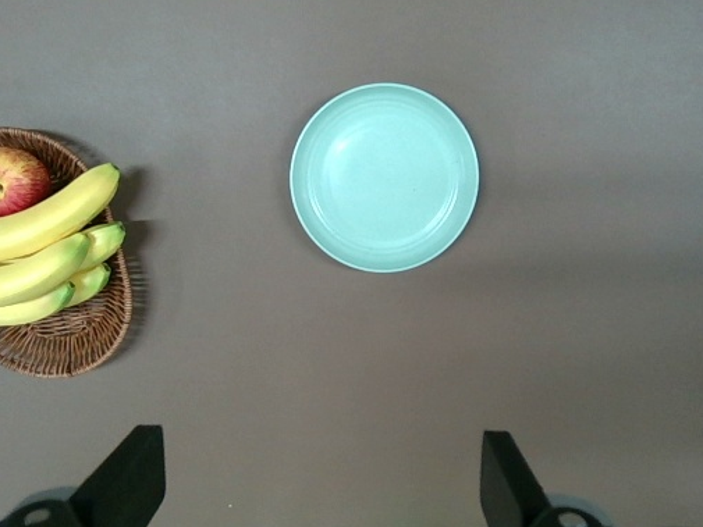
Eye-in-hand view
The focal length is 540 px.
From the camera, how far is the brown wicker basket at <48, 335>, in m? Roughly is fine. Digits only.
0.63

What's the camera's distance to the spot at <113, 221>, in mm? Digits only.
565

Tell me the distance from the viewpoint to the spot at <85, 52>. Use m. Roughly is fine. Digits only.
0.56

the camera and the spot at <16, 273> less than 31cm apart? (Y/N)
N

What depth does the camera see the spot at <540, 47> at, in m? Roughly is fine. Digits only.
0.56

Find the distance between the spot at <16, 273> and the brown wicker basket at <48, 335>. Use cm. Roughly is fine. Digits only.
14

